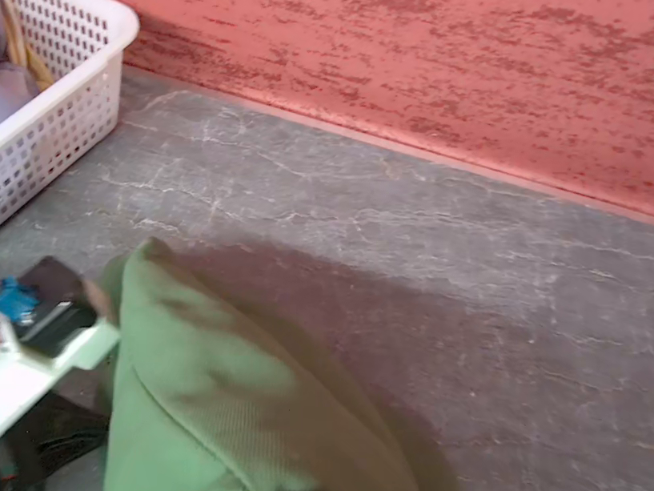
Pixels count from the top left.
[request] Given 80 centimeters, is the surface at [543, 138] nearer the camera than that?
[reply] yes
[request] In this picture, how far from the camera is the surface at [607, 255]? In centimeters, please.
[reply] 46.4 centimeters
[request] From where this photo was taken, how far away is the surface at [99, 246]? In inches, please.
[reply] 17.2 inches
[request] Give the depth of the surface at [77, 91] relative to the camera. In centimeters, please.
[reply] 42.0 centimeters
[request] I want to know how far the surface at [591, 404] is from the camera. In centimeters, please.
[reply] 39.0 centimeters
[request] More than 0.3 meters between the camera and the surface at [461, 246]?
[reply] yes
